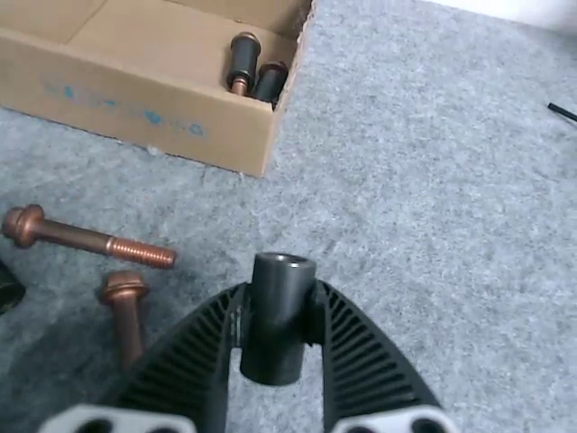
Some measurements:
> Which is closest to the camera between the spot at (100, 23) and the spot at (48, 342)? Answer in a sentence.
For the spot at (100, 23) versus the spot at (48, 342), closer to the camera is the spot at (48, 342).
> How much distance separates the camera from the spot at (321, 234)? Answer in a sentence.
The spot at (321, 234) sits 8.7 in from the camera.
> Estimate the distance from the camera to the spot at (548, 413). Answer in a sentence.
The spot at (548, 413) sits 7.3 in from the camera.
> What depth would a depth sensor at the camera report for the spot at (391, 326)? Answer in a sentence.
From where the picture was taken, the spot at (391, 326) is about 7.8 in away.
